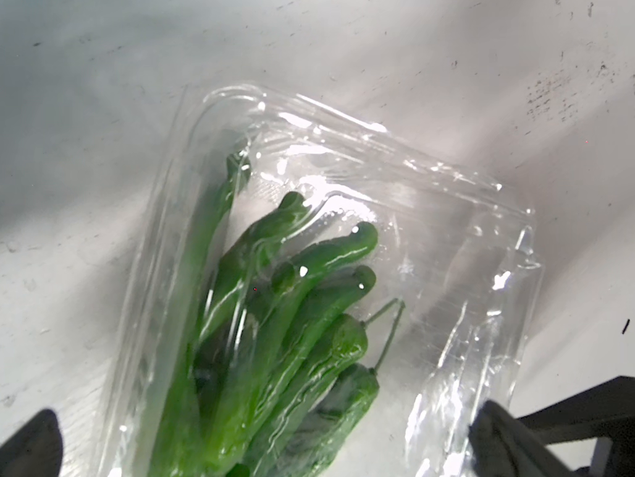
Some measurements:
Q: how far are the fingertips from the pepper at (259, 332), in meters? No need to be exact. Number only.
0.04

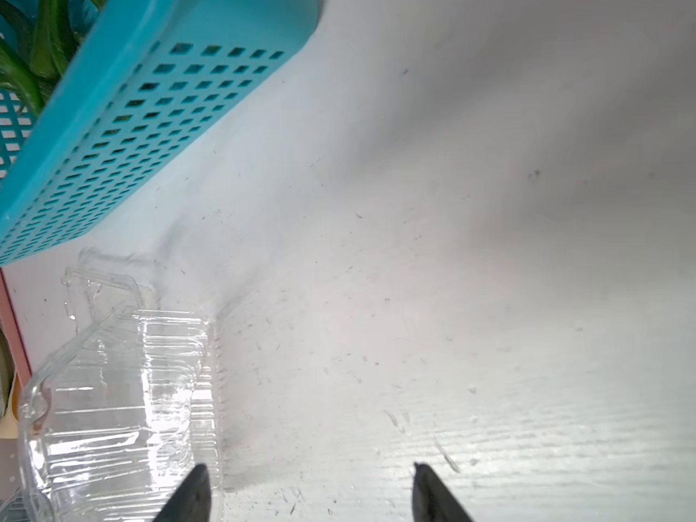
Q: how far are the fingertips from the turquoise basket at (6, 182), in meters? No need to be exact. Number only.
0.17

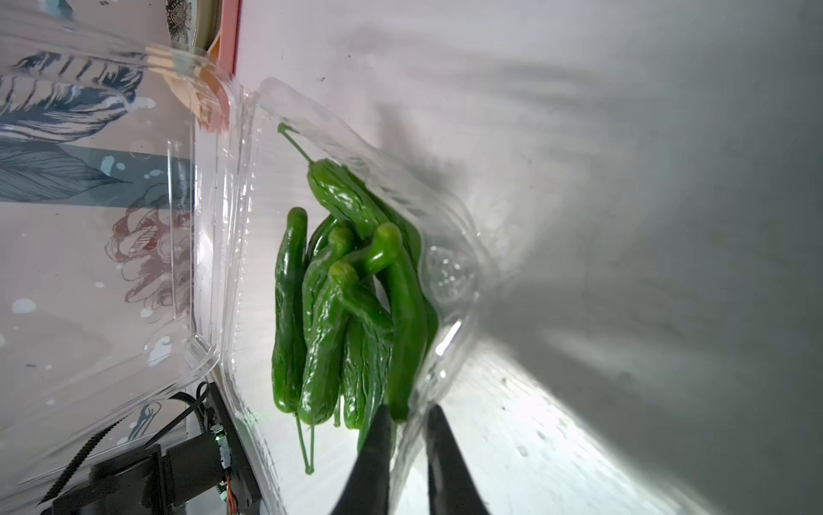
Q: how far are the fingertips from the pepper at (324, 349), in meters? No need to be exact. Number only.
0.04

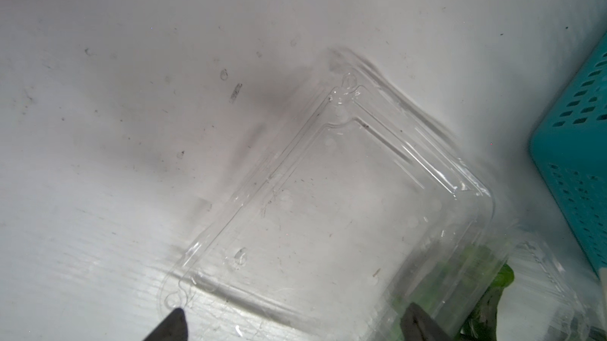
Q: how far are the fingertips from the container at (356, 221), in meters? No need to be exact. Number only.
0.10

